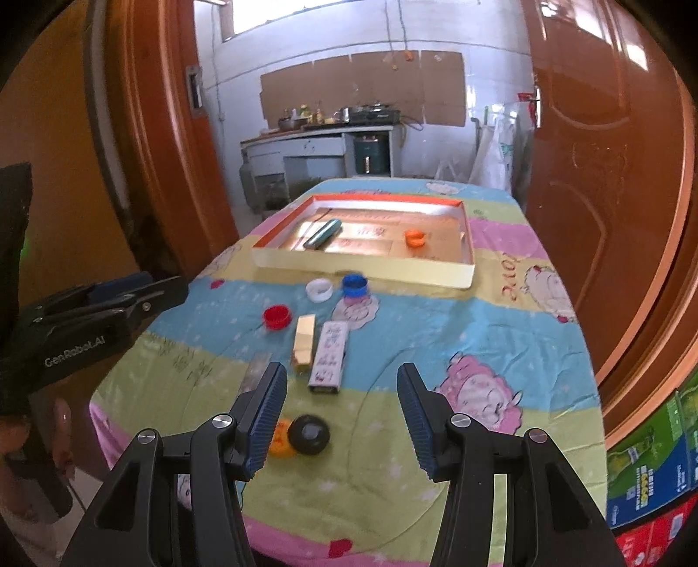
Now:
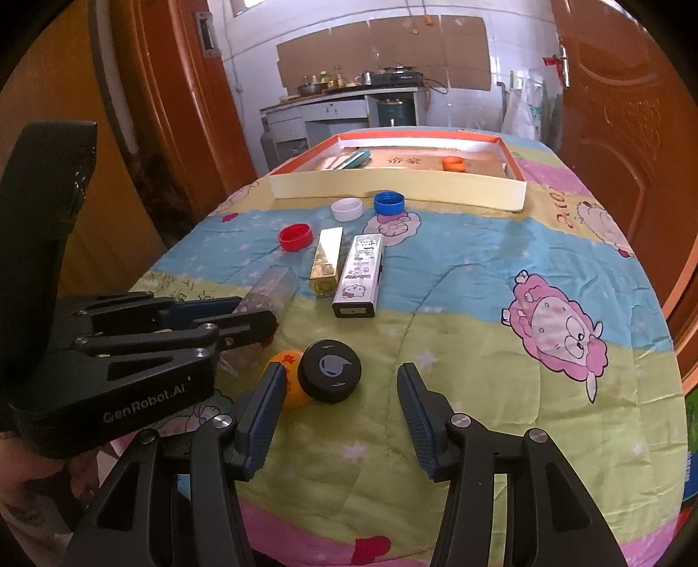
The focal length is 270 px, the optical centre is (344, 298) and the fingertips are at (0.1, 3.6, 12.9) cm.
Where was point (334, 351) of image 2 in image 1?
[311, 422]
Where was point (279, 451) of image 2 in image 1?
[276, 487]
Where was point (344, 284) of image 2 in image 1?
[316, 369]
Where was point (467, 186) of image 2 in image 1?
[421, 270]
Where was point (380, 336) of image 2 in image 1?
[343, 408]
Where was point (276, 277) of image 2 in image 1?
[264, 361]
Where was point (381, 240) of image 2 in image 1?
[346, 327]
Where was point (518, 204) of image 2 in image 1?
[466, 283]
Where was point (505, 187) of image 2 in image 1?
[455, 271]
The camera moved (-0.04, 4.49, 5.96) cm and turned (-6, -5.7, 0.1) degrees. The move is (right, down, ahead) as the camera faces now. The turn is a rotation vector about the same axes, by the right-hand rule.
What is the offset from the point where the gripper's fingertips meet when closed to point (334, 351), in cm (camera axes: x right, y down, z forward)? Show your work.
Same point in image 1: (311, 422)
Lens distortion: too large to triangulate
Depth by eye ≈ 12.7 cm
Right of the camera = (x - centre x) · depth / focal length = (334 - 344) · 12.7 / 270 = -0.5 cm
Down from the camera = (y - centre y) · depth / focal length = (351 - 298) · 12.7 / 270 = 2.5 cm
From the fingertips = (right, down, depth) - fingertips = (-0.5, 2.5, 12.7) - (0.1, 3.6, 12.9) = (-0.6, -1.1, -0.2) cm
Would the fingertips close on that exact spot? maybe
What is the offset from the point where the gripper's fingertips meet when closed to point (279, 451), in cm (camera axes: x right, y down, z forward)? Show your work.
Same point in image 1: (276, 487)
Lens distortion: too large to triangulate
Depth by eye ≈ 11.0 cm
Right of the camera ≈ -3.0 cm
Down from the camera ≈ 7.2 cm
From the fingertips = (right, down, depth) - fingertips = (-3.0, 7.2, 11.0) - (0.1, 3.6, 12.9) = (-3.1, 3.6, -1.9) cm
Would the fingertips close on that exact spot? no
